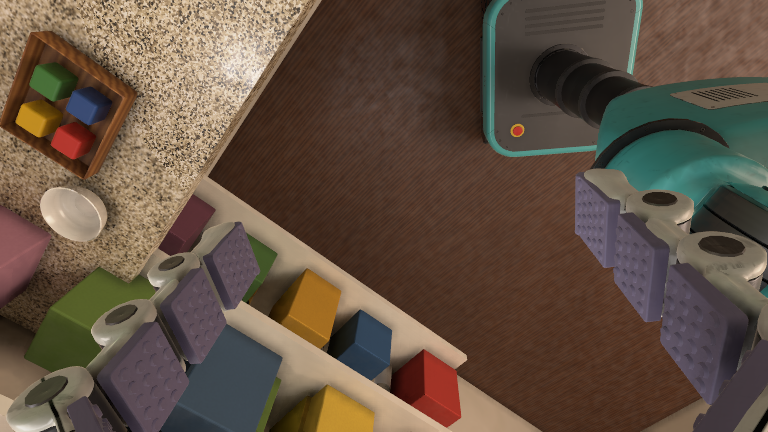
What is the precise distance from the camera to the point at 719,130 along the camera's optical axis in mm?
492

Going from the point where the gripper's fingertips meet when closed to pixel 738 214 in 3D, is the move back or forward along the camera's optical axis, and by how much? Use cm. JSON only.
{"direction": "forward", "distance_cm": 19.2}

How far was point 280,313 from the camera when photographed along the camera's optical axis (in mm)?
1393

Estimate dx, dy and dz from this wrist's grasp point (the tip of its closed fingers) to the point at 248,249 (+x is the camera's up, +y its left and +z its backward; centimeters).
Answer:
(-0.9, 5.7, -0.5)

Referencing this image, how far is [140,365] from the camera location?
0.097 metres

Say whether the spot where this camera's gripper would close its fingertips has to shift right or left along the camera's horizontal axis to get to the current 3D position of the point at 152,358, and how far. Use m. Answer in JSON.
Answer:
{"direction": "left", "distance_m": 0.063}

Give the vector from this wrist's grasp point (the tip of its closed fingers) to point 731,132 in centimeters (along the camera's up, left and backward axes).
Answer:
(10.1, -39.7, -33.7)

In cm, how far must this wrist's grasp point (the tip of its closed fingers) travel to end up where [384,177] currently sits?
171.2

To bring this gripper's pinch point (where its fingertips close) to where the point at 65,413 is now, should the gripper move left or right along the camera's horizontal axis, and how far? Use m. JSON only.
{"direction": "left", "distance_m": 0.071}

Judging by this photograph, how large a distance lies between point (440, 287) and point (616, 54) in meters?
1.248

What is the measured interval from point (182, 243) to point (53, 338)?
15.55 inches

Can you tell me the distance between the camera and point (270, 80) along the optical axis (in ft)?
5.559

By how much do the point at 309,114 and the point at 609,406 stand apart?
2302 mm

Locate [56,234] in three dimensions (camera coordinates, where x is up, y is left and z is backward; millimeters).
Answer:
(-44, 771, -985)

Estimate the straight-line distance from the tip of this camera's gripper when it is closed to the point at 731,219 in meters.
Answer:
0.341

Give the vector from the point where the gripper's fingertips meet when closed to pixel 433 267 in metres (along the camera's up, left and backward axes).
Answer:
(-0.249, -0.235, -1.902)

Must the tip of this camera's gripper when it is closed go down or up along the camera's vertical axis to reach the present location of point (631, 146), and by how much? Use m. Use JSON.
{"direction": "up", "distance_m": 0.084}

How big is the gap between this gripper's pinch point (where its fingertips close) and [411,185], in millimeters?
1721

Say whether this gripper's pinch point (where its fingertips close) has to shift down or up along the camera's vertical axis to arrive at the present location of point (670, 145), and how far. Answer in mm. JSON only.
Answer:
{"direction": "up", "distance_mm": 79}

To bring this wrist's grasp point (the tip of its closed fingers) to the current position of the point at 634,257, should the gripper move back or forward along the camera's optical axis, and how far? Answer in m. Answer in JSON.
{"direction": "back", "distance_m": 0.046}
